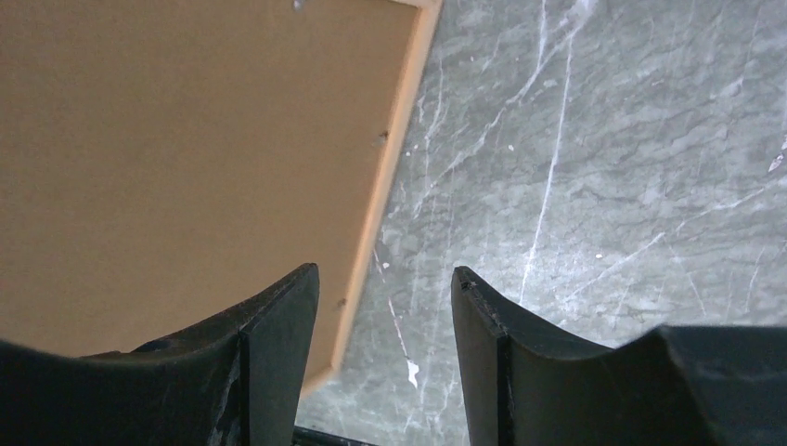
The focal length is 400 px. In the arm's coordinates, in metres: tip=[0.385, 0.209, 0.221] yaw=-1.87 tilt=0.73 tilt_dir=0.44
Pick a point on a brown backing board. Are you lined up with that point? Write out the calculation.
Brown backing board: at (198, 164)
Where the gripper would land if it went straight down: (531, 166)
Offset right in the image ≈ -0.158 m
Offset up in the image ≈ 0.016 m
Image right, in the arm's axes = (cos(yaw), sin(yaw)) = (cos(-1.87), sin(-1.87)) = (-0.295, -0.956)
Image up, in the arm's axes = (-sin(yaw), cos(yaw)) = (0.956, -0.295)
Move = offset right × image right + offset up × image up = -0.158 × (-0.295, -0.956) + 0.016 × (0.956, -0.295) = (0.062, 0.146) m
New position = tip + move = (0.385, 0.209) + (0.062, 0.146) = (0.447, 0.355) m
Length of the move = √(0.062² + 0.146²) = 0.159 m
Lined up (within 0.02 m)? 0.159 ≥ 0.02, so no
